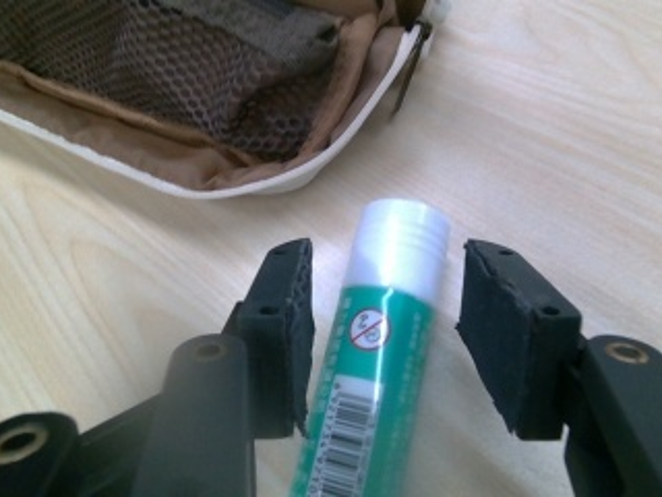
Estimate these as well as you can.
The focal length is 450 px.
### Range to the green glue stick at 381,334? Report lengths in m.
The green glue stick at 381,334 sits about 0.113 metres away.

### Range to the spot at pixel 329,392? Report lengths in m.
The spot at pixel 329,392 sits about 0.096 metres away.

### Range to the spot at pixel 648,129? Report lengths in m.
The spot at pixel 648,129 sits about 0.144 metres away.

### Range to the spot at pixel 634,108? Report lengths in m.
The spot at pixel 634,108 sits about 0.149 metres away.

